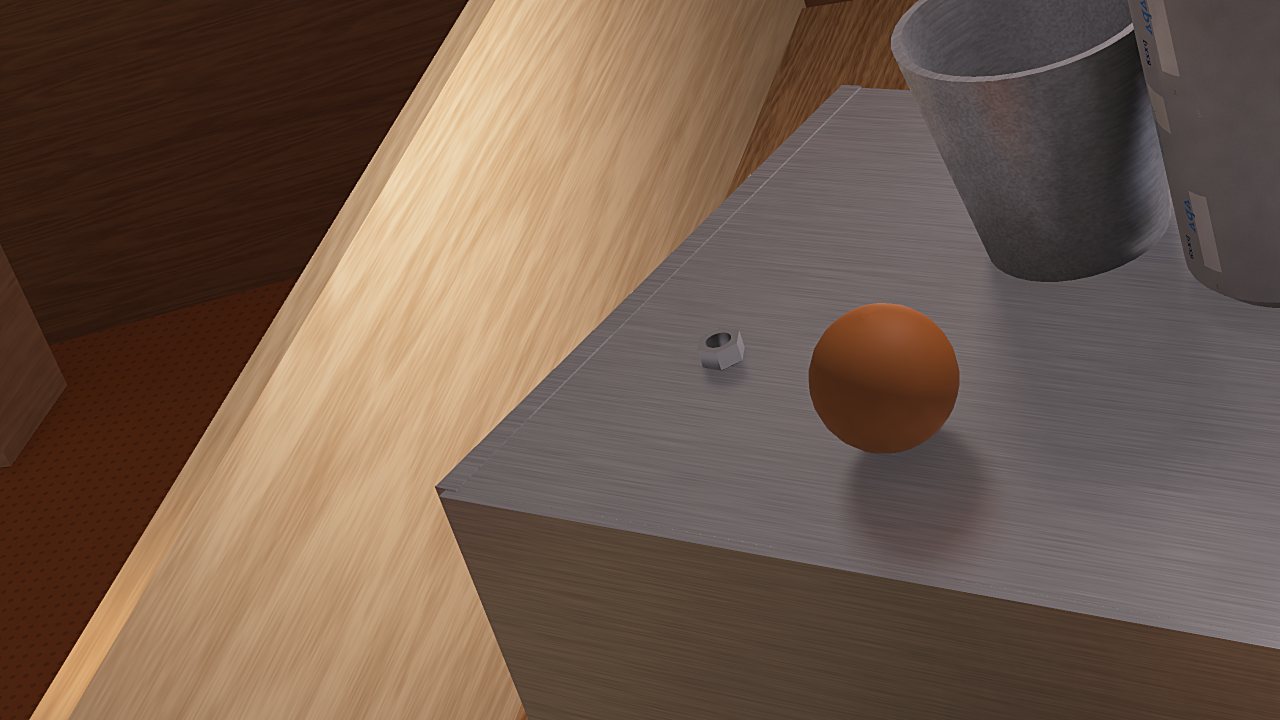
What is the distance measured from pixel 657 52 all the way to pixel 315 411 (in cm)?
62.9

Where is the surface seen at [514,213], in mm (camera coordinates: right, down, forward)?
(-77, -90, 1702)

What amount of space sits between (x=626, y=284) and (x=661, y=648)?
3.446 ft

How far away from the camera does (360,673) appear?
1443 millimetres

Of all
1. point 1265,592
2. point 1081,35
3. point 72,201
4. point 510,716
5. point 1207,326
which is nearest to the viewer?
point 1265,592

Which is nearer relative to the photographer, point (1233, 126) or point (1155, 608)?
point (1155, 608)

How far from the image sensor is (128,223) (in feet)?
12.56

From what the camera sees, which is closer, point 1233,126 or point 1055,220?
point 1233,126

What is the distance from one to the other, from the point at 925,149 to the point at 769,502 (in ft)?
0.65

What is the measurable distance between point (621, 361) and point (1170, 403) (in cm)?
18.8

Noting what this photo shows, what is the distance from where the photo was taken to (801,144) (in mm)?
973

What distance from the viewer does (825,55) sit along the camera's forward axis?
2240 millimetres

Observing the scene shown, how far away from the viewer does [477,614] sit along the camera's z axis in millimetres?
1587

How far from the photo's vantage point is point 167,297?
3.89 m

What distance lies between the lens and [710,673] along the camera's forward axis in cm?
82.1

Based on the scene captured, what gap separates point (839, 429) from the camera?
0.78m

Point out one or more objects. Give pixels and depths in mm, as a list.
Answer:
- nut (721, 348): 860 mm
- cup (1041, 132): 811 mm

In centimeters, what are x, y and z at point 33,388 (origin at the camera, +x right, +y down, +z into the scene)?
(-81.1, 3.8, 371.9)
